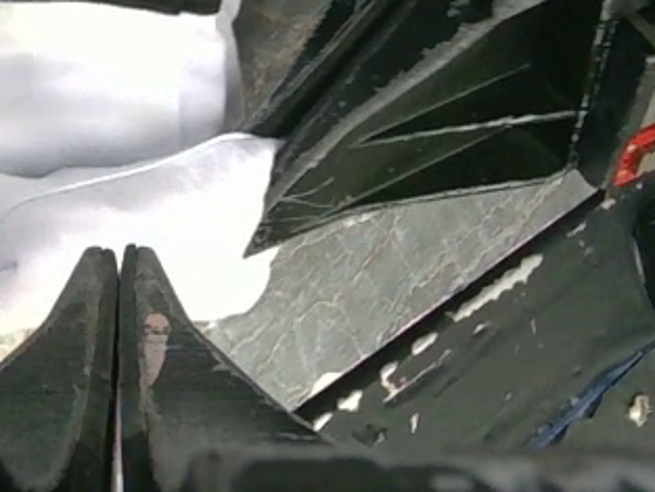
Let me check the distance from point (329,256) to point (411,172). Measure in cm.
5.9 centimetres
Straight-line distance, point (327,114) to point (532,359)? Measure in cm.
17.2 centimetres
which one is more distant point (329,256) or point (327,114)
Point (329,256)
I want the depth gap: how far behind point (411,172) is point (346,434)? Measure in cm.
6.4 centimetres
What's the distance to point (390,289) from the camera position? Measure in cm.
29.3 centimetres
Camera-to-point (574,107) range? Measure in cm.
20.7 centimetres
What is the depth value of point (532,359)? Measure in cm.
34.1 centimetres
